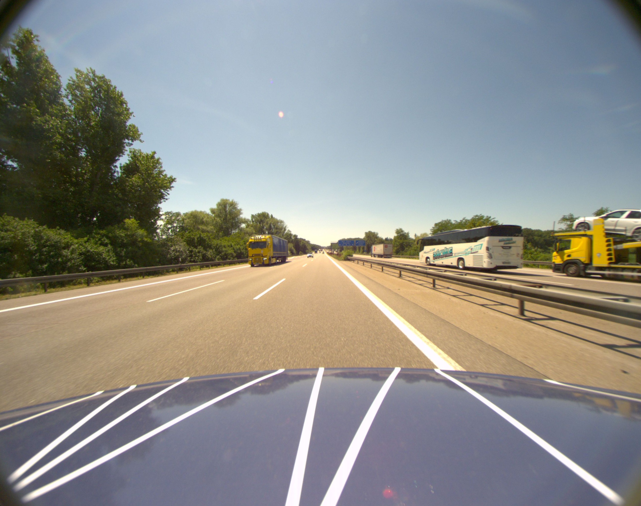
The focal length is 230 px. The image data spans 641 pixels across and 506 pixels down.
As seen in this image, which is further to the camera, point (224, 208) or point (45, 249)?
point (224, 208)

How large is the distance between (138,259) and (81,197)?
790cm

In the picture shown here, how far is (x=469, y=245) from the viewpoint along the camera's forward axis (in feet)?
59.2

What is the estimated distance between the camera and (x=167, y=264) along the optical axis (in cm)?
2296

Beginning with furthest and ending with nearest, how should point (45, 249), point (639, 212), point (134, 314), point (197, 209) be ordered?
point (197, 209), point (45, 249), point (639, 212), point (134, 314)

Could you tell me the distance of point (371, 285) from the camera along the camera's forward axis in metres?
10.7

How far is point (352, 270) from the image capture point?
18.5 m

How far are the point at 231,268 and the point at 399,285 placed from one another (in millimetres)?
22018

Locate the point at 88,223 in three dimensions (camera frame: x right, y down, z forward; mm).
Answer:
(-22027, -3034, 21273)

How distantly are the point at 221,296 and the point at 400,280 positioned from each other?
9.02 m

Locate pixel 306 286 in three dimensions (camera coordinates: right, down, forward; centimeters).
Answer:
(-78, 151, 1111)

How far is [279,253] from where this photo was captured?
1372 inches

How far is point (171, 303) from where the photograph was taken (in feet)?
26.5

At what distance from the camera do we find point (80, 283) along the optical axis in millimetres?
13740

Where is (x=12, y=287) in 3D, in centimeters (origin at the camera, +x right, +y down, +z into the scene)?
(-1333, 138, 971)

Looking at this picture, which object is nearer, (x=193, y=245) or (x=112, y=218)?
(x=112, y=218)

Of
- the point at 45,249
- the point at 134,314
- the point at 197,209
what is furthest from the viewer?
the point at 197,209

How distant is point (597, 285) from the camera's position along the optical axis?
11281mm

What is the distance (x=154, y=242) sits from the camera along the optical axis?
2195 cm

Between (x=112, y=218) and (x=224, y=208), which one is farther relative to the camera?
(x=224, y=208)

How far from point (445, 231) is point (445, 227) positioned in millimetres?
3316

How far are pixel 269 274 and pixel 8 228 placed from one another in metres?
14.7

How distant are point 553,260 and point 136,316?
20198mm
